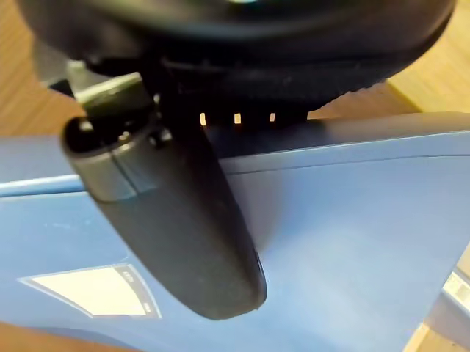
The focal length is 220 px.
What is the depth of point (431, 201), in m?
0.089
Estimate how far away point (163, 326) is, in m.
0.146
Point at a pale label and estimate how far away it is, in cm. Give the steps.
Location: (95, 290)
Opposite edges: (36, 289), (150, 290)
Span in the image = √((150 - 36)² + (290 - 289)²) = 114 px
True span ≈ 6.6 cm
Depth = focal length · true span / span in the image = 220 · 6.6 / 114 = 12.7 cm
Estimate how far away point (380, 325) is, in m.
0.143
